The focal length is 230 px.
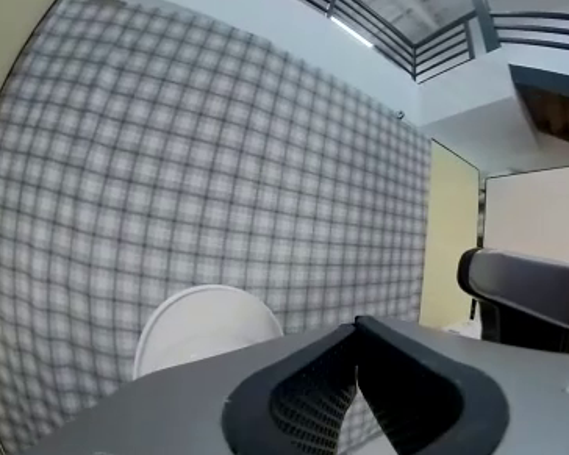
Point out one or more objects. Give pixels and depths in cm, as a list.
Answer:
- toilet lid [203, 327]: 50.6 cm

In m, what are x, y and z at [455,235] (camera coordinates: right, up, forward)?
(1.064, -0.075, 1.233)

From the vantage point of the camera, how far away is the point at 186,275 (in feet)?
2.311

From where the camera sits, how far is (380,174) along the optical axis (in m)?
0.974

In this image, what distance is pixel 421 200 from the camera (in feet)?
3.583

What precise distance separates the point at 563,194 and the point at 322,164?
1.634m

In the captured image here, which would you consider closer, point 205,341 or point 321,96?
point 205,341

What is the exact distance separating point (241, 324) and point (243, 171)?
451 millimetres

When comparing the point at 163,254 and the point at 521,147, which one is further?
the point at 521,147

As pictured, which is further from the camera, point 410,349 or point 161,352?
point 161,352

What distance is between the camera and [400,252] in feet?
3.410

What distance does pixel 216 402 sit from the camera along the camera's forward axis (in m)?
0.058

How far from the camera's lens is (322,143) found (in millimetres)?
856

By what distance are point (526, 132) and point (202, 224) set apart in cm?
174.4

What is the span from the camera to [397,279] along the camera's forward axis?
1.035m

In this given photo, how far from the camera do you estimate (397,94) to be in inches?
45.95

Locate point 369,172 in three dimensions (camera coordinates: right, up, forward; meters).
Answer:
(0.363, 0.236, 0.949)

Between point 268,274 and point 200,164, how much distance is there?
0.402 meters
